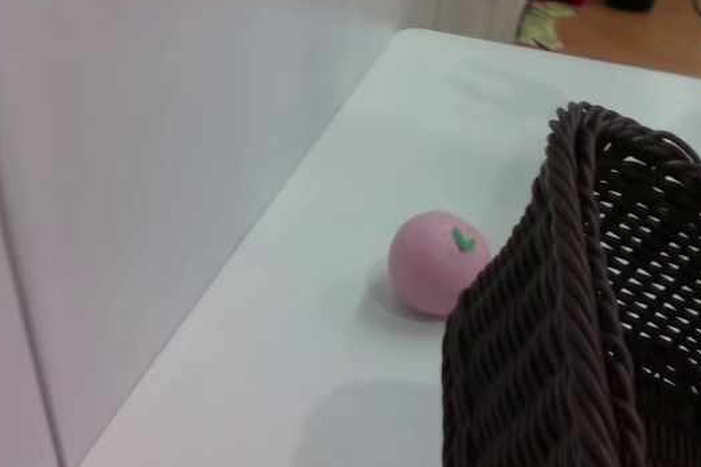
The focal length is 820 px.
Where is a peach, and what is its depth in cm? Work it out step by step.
Pixel: (434, 263)
Edges: (401, 302), (463, 219)
Span in the image = √((463 − 401)² + (302 − 219)²) = 104 px
Real span ≈ 7.0 cm
Distance from the camera = focal length × real span ÷ span in the image = 820 × 7.0 ÷ 104 = 55.2 cm
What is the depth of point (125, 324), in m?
0.458
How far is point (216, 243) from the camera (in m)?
0.558
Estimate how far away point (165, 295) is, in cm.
49.8
